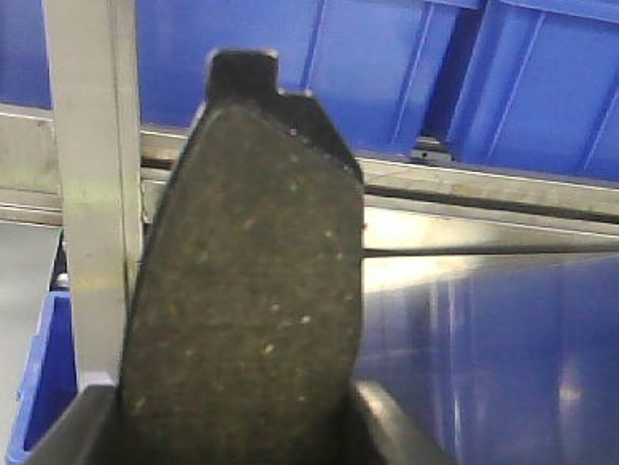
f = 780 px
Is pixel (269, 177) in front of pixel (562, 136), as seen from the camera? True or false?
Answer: true
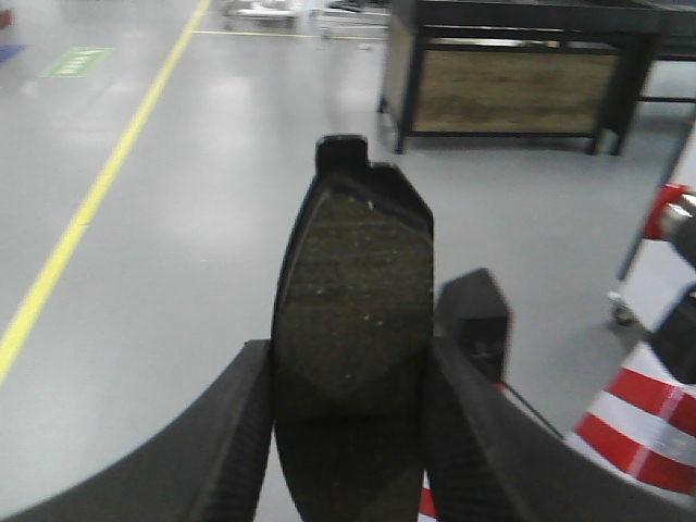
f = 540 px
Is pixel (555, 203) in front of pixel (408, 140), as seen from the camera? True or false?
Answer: true
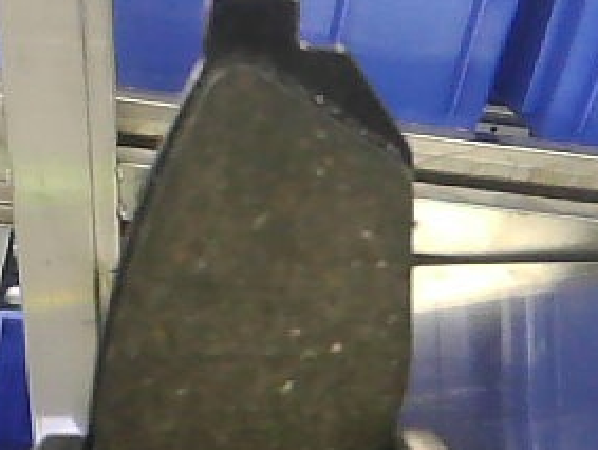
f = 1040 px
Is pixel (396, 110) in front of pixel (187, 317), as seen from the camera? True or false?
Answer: false
